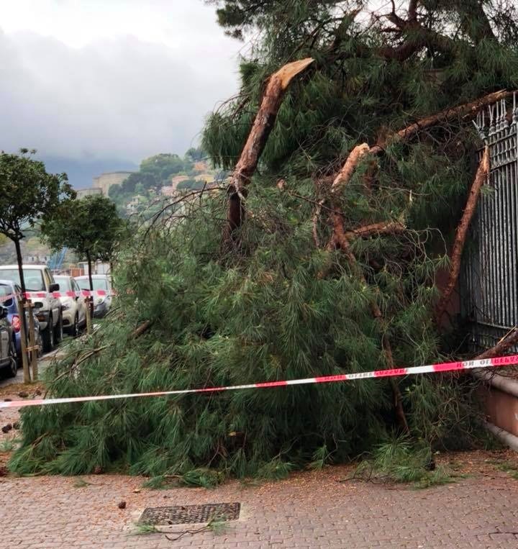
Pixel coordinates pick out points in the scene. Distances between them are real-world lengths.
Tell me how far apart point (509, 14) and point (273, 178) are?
3592 mm

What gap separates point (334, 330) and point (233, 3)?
6536mm

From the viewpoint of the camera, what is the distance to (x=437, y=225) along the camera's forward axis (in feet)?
25.5

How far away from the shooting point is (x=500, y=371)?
6.84m

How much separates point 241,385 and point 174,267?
1.46 m

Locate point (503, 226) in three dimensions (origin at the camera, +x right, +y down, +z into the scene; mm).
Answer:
(2368, -467, 7242)

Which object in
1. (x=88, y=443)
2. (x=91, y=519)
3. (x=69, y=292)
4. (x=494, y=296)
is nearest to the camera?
(x=91, y=519)

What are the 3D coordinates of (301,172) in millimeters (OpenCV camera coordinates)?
(460, -1097, 8023)

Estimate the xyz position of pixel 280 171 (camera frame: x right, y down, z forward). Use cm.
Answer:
(24, -116, 845)

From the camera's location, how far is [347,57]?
8656mm

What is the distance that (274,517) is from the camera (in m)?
5.07

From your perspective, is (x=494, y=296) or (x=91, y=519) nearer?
(x=91, y=519)

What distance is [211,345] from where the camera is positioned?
6090 millimetres

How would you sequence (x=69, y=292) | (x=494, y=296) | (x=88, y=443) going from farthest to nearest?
(x=69, y=292)
(x=494, y=296)
(x=88, y=443)

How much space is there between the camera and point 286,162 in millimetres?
8508

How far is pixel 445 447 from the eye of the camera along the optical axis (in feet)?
21.2

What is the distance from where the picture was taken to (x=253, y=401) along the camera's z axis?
5930mm

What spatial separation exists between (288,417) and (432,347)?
144cm

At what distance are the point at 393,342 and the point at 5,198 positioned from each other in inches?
388

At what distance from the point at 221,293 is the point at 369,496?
6.29 ft

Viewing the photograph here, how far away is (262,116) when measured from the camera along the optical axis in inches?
287

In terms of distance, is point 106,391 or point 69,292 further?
point 69,292

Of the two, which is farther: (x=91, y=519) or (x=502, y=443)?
(x=502, y=443)
